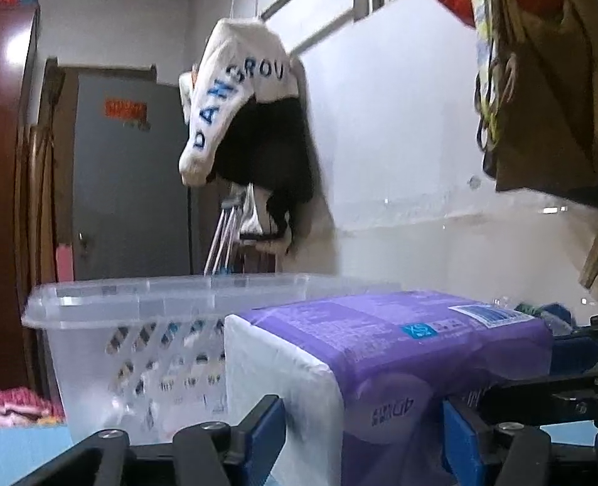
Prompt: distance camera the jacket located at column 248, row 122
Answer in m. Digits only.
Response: 1.49

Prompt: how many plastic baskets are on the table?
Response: just one

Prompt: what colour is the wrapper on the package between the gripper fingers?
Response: it's mostly purple.

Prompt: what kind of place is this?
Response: it looks like a room in a home, with clothes and bags hanging up and a door at the back.

